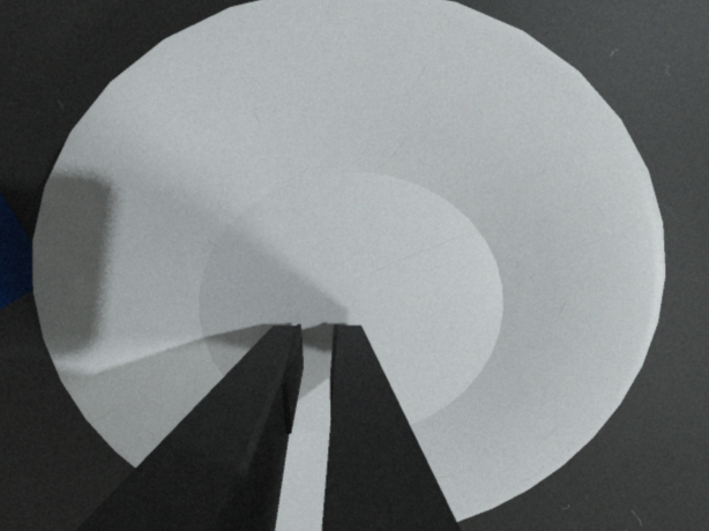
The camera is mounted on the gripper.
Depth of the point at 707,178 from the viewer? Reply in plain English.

About 10.7 centimeters from the camera.

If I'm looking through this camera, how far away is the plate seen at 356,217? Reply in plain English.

About 10.5 centimeters.

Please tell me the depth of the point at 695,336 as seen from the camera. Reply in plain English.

Looks like 12.9 centimeters.

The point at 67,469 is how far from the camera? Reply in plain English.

I'd say 14.9 centimeters.

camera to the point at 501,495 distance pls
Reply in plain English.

The camera is 13.2 centimeters from the point at 501,495.

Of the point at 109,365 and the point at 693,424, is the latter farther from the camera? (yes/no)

yes

